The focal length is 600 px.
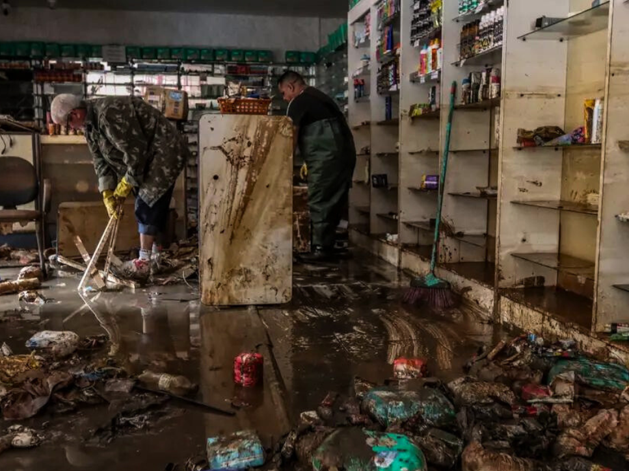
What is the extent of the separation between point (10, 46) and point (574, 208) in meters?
10.1

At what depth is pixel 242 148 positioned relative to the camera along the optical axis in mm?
3963

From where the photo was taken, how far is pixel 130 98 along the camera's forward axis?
4.90 meters

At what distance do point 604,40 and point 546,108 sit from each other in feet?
1.65

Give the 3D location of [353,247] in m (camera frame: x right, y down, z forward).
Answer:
(0.47, 0.14, 7.28)

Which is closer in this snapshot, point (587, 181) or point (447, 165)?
point (587, 181)

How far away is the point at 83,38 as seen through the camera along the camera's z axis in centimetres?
1104

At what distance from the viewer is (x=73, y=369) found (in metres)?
2.91

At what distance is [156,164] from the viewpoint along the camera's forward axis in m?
4.91

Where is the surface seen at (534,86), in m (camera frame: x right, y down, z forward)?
(1.39, -0.95, 3.82)

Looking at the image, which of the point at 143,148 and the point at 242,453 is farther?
the point at 143,148

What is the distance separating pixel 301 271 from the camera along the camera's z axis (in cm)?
565

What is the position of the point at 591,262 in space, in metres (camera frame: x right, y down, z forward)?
(1.69, 0.17, 3.68)

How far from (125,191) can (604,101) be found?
3.55 metres

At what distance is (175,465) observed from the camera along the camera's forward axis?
206cm

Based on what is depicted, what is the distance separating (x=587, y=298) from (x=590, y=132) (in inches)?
40.4

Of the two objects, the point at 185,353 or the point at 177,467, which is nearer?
the point at 177,467

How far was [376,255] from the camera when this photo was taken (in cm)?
650

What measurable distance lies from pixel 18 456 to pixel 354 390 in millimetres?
1356

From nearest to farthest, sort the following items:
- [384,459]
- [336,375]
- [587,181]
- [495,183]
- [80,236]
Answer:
[384,459]
[336,375]
[587,181]
[495,183]
[80,236]

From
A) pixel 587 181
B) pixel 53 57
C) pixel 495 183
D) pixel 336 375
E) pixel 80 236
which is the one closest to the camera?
pixel 336 375

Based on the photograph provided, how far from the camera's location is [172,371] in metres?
2.96

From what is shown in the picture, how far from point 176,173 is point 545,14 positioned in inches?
118
